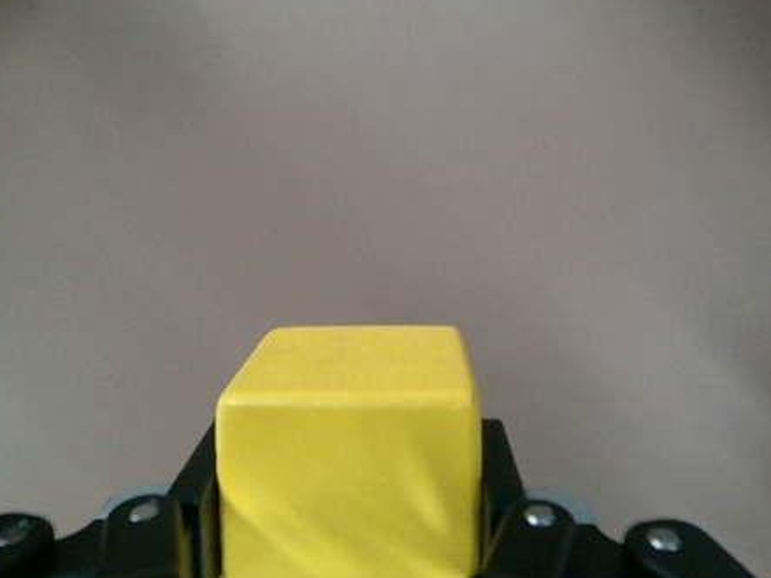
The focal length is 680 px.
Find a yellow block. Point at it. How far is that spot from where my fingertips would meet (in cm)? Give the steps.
Where the fingertips would meet: at (363, 455), depth ≈ 16.4 cm
Yellow block: at (346, 426), depth ≈ 13.0 cm
Ahead = object depth − fingertip depth = 13.0 − 16.4 = -3.4 cm
Right of the fingertips ≈ -0.1 cm
Down from the fingertips ≈ -1.8 cm
Straight-line distance = √(ahead² + right² + down²) = √((-3.4)² + (-0.1)² + (-1.8)²) = 3.8 cm
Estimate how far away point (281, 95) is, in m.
0.53
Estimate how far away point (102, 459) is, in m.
0.59
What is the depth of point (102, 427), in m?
0.58
